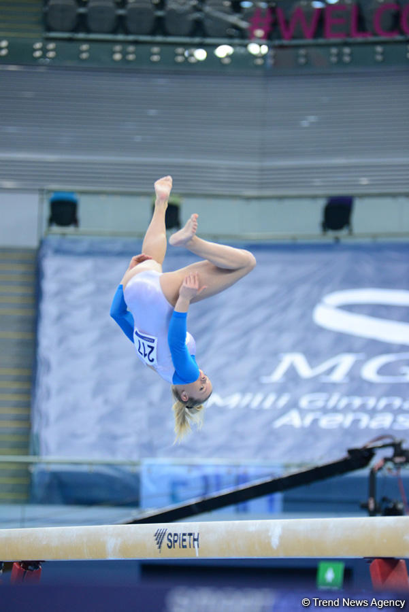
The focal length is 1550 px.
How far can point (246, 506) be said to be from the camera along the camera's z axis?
16.7 metres

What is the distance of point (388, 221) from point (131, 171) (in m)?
6.07

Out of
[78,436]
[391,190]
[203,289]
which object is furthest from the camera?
[391,190]

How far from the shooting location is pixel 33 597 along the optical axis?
3998 mm

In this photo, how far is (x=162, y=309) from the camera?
333 inches

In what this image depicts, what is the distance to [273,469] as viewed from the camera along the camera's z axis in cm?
1680

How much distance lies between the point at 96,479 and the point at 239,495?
181 inches

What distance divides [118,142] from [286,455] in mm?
8510

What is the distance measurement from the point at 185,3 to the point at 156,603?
78.2ft

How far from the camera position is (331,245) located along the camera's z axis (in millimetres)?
19547

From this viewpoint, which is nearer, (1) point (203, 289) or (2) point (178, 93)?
(1) point (203, 289)

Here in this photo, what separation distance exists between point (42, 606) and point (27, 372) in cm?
1715

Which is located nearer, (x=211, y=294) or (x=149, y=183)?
(x=211, y=294)

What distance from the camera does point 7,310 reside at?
71.0 ft

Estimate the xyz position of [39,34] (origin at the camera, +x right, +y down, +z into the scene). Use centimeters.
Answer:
(-290, -477, 2717)

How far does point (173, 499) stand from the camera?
55.3 ft

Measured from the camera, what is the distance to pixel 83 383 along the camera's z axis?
61.8 ft

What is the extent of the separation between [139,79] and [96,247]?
22.1ft

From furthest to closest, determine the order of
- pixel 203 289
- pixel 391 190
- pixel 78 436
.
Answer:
pixel 391 190, pixel 78 436, pixel 203 289

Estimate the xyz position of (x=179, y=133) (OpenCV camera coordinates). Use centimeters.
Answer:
(-41, -280, 2520)

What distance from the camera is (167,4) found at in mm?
26875

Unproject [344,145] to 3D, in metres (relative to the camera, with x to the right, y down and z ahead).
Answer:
(2.23, -2.54, 24.61)

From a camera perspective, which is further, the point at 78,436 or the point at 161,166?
the point at 161,166
